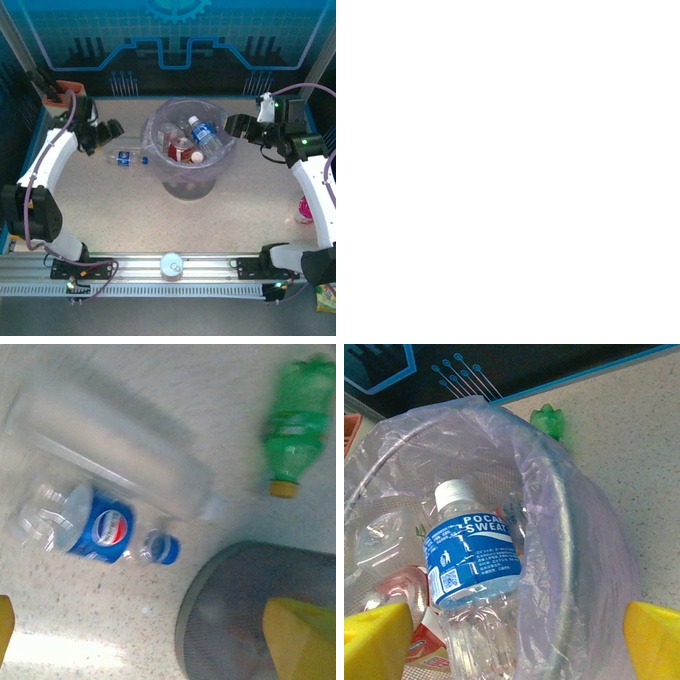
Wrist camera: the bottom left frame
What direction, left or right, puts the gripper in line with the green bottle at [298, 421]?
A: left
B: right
B
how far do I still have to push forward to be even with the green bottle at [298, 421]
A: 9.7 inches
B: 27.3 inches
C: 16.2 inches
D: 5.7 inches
A
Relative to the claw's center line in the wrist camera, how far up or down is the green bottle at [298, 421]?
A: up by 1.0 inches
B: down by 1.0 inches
A
